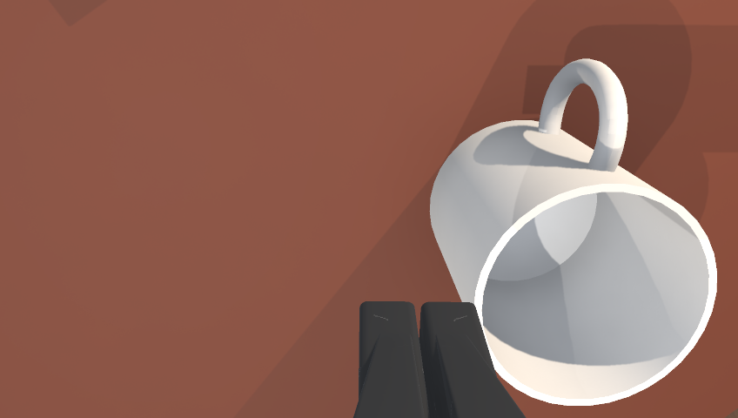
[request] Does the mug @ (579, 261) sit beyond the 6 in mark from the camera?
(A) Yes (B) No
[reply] A
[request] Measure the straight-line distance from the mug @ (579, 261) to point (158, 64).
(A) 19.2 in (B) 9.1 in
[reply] B
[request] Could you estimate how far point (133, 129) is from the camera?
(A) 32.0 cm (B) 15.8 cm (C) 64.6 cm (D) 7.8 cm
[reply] A
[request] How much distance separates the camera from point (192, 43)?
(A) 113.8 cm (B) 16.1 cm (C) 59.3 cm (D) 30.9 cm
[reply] D
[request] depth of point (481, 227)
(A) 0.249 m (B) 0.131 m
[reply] A
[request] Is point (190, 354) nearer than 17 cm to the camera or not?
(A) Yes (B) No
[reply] B
